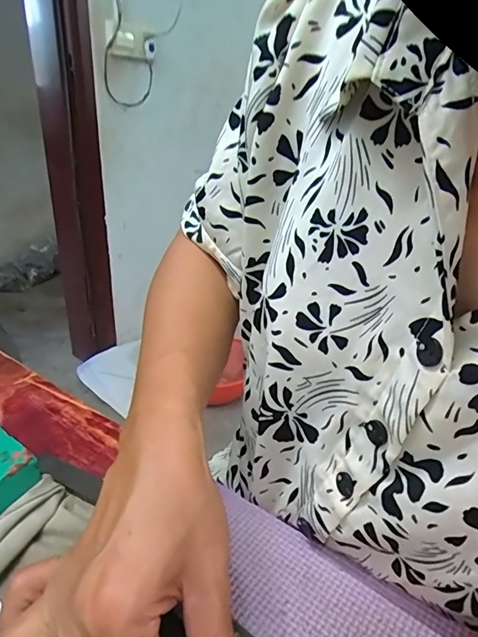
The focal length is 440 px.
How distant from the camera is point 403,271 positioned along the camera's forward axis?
19.6 cm

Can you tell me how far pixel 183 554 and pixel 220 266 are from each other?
8.20 inches

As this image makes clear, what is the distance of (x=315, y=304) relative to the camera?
0.752ft

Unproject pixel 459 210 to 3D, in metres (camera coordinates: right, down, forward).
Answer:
(0.082, -0.040, 0.163)

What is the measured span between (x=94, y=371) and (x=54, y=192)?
2.195ft

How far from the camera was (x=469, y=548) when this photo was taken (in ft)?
0.597

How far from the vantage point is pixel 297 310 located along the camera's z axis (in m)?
0.237

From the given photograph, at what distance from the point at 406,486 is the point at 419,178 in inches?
5.41

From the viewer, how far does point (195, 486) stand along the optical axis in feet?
0.653

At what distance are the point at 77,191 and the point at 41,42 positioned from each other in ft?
1.705

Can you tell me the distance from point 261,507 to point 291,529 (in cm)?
2.9

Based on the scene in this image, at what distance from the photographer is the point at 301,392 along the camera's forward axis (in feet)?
0.818

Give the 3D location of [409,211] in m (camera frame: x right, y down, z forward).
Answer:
(0.074, -0.047, 0.192)

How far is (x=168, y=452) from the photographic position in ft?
0.673

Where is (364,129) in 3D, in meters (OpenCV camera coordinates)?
(0.058, -0.088, 0.205)

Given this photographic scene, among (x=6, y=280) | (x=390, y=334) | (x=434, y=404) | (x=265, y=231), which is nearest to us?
(x=434, y=404)

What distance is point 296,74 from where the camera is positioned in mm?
244

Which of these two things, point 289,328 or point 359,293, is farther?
point 289,328

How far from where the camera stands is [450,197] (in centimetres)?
16.2

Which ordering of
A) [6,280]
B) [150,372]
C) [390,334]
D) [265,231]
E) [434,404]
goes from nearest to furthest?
1. [434,404]
2. [390,334]
3. [150,372]
4. [265,231]
5. [6,280]

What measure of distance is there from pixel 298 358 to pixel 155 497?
102 millimetres

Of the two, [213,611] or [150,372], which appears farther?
[150,372]

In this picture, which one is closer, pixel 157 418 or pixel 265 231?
pixel 157 418
